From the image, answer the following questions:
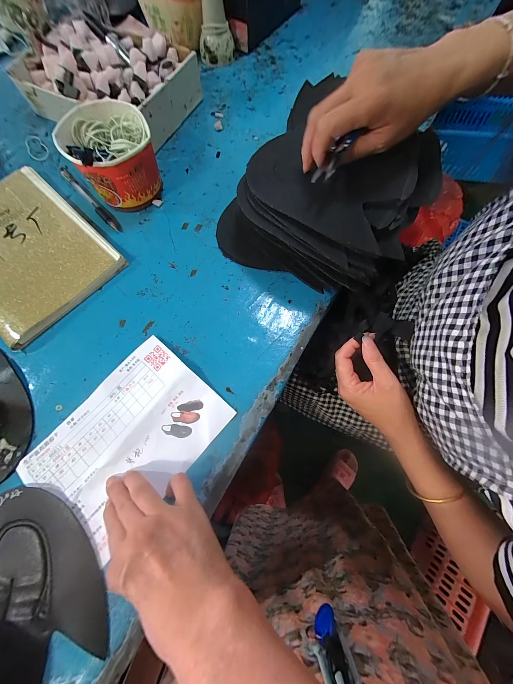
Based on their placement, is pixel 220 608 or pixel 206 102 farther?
pixel 206 102

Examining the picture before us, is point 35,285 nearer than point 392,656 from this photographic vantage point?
No

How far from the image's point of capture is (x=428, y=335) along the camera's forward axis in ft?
0.79

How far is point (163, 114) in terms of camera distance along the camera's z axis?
402 mm

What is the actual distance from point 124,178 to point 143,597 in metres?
0.44

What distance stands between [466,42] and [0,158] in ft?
2.18

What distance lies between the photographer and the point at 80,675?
0.23 m

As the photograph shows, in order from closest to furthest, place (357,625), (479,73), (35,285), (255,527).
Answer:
(479,73) → (357,625) → (35,285) → (255,527)

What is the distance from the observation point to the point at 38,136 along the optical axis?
44.1 centimetres

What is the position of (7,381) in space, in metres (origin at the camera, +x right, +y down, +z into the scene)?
(-0.308, 0.049, 0.308)

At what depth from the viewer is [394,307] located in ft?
1.26

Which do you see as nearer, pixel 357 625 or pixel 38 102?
pixel 357 625

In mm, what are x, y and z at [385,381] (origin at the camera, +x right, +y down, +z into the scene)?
(142, 44, 274)

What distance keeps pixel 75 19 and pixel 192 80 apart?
0.24m

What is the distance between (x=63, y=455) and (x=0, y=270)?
0.868 feet

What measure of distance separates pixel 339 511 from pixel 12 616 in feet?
1.62

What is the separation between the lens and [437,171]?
28.8cm

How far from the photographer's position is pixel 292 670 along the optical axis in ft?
0.45

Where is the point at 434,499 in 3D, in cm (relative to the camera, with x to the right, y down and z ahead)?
(19.3, 17.0, 26.9)

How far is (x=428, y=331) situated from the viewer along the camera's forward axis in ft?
0.80

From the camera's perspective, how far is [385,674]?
209 millimetres

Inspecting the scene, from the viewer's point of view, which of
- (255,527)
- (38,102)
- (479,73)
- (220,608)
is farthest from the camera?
(255,527)

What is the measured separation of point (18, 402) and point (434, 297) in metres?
0.49
